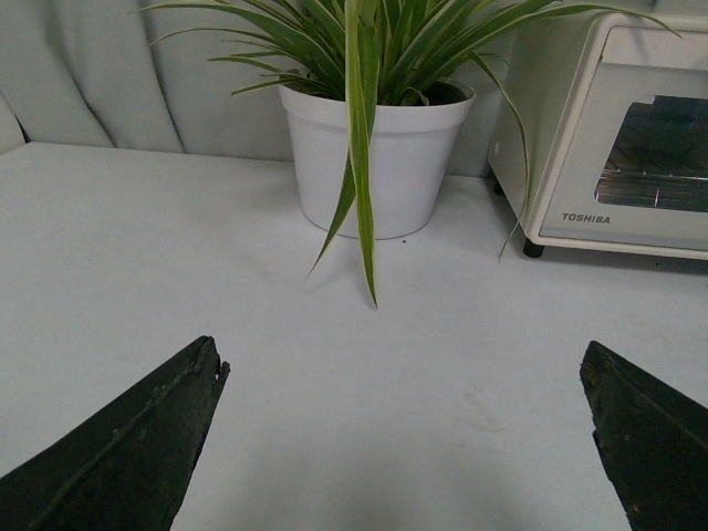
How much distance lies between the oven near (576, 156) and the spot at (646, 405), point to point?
29.6 centimetres.
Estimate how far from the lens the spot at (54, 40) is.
49.2 centimetres.
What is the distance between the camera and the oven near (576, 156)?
32.8 centimetres.
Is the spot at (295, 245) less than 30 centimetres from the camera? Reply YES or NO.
NO.
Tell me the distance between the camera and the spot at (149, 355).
28.2 centimetres.
